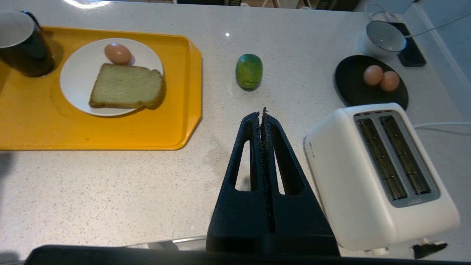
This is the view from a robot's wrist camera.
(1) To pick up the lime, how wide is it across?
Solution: 60mm
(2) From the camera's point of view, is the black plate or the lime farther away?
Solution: the black plate
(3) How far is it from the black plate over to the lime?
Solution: 296mm
